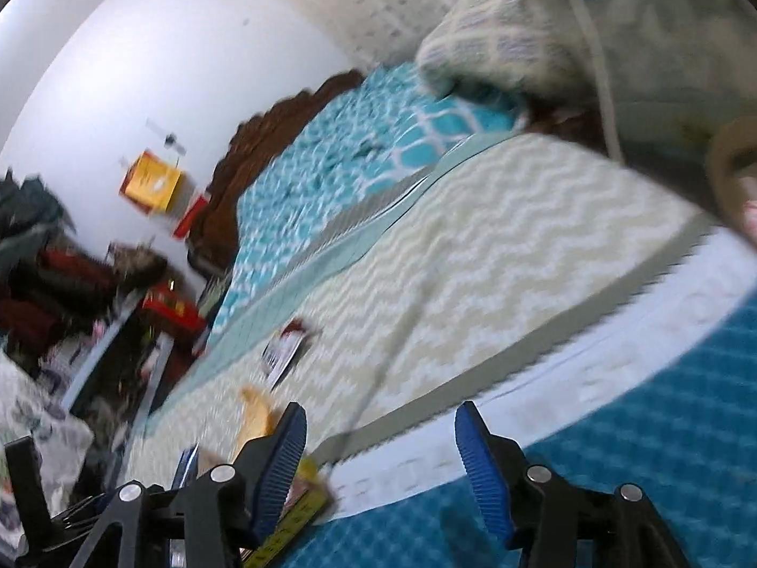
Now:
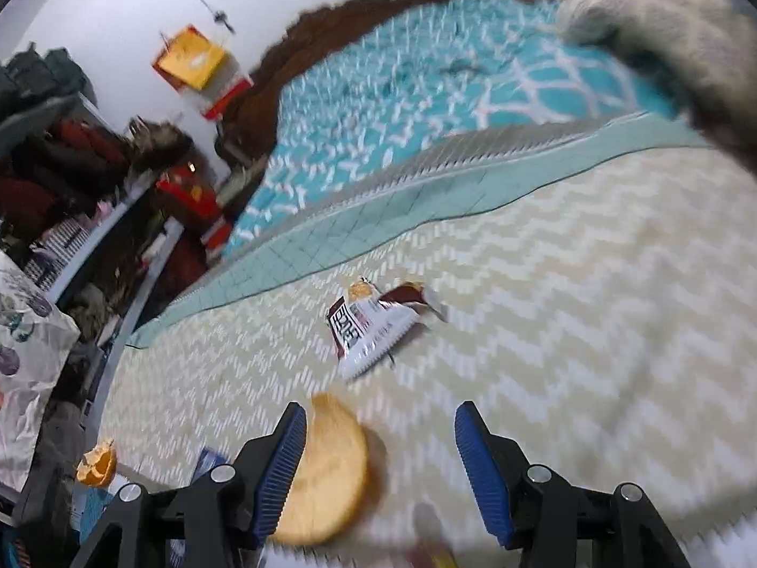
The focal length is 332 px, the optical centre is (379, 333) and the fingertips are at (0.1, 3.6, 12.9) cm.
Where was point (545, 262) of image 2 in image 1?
[376, 278]
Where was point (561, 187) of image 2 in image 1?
[396, 225]
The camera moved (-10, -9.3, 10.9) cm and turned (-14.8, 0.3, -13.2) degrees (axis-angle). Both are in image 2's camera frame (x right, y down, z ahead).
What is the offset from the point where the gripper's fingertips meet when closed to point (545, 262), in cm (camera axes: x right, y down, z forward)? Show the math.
Same point in image 1: (376, 278)
Lens distortion: too large to triangulate
Depth ≈ 21.2 cm
Right of the camera ≈ 11.8 cm
Down from the camera ≈ -5.1 cm
Offset = (right, down, depth) - fingertips = (11.8, -5.1, 21.2) - (0.1, 3.6, 12.9) = (11.7, -8.7, 8.3) cm
Between the fingers? no
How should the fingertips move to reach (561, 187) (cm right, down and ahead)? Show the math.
Same point in image 1: (396, 225)
Lens distortion: too large to triangulate
Depth ≈ 24.0 cm
Right of the camera ≈ 16.1 cm
Down from the camera ≈ -13.0 cm
Offset = (right, down, depth) - fingertips = (16.1, -13.0, 24.0) - (0.1, 3.6, 12.9) = (16.0, -16.6, 11.1) cm
Between the fingers? no
